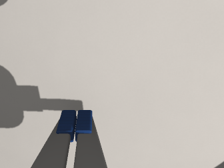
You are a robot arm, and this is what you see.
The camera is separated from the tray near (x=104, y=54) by 9 centimeters.
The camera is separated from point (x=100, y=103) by 10 centimeters.
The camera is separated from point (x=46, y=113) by 10 centimeters.
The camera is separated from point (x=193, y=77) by 10 centimeters.
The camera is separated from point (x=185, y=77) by 10 centimeters.
